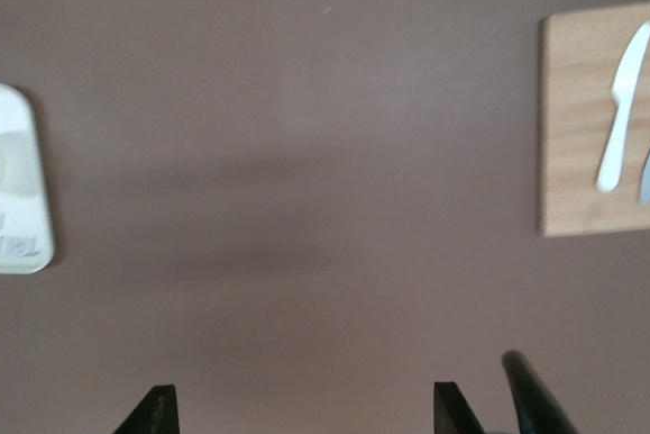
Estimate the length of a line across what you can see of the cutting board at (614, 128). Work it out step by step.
Real span ≈ 23.9 cm
Edge pixels: (614, 7), (614, 231)
Span in pixels = 231 - 7 = 224 px
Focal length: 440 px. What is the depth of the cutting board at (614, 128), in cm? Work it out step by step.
Distance from the camera = focal length · real span / span in pixels = 440 · 23.9 / 224 = 46.9 cm
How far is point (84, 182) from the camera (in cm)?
51.3
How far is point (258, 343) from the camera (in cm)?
55.7
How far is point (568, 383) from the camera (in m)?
0.56
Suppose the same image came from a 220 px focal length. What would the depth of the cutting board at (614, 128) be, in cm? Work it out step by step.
Distance from the camera = focal length · real span / span in pixels = 220 · 23.9 / 224 = 23.5 cm
